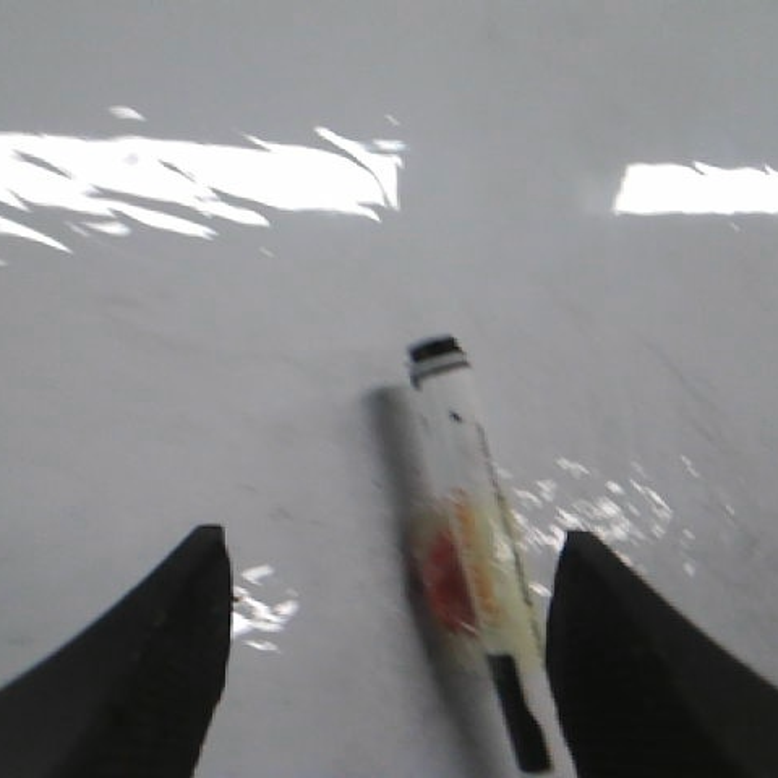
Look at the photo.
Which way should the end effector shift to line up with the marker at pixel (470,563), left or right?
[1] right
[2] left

1

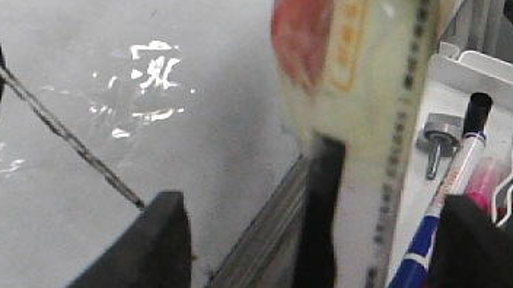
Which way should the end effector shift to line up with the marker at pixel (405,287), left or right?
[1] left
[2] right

2

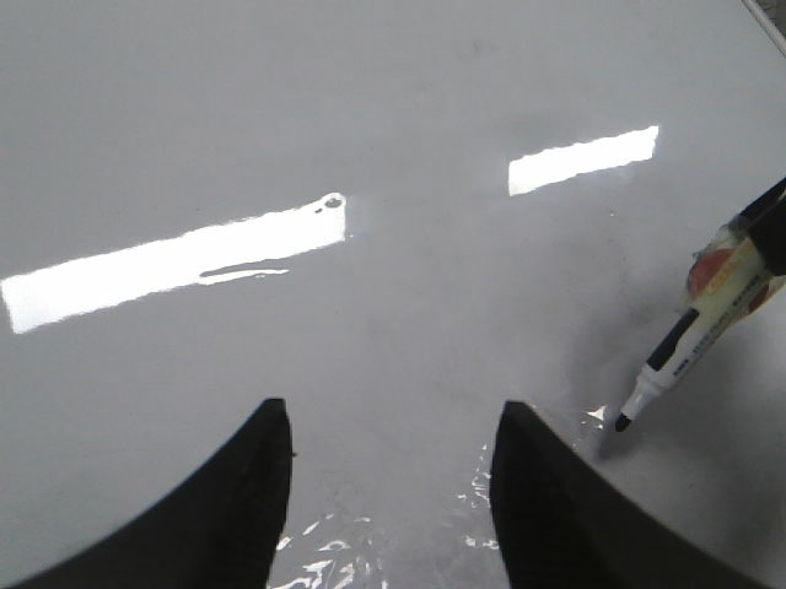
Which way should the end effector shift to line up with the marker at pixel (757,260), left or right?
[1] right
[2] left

1

